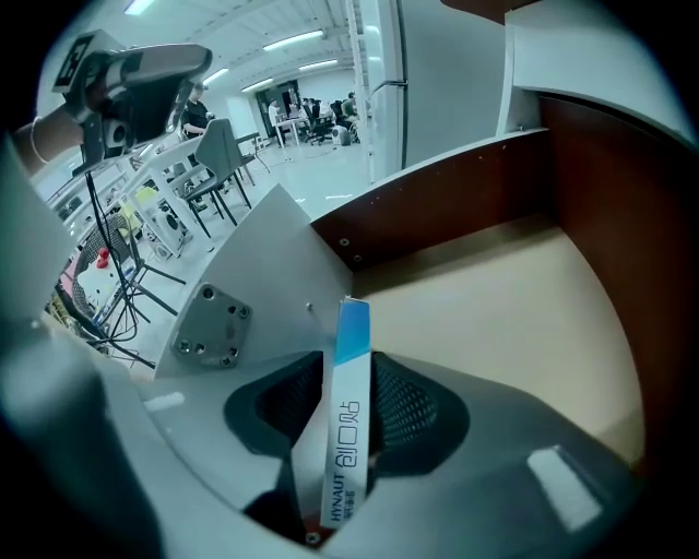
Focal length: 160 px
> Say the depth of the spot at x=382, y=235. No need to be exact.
The depth of the spot at x=382, y=235 is 183 mm.
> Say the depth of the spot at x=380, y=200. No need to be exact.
The depth of the spot at x=380, y=200 is 150 mm.
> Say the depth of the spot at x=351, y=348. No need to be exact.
The depth of the spot at x=351, y=348 is 96 mm.
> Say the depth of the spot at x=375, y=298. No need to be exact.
The depth of the spot at x=375, y=298 is 197 mm.
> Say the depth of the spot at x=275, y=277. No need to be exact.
The depth of the spot at x=275, y=277 is 120 mm.
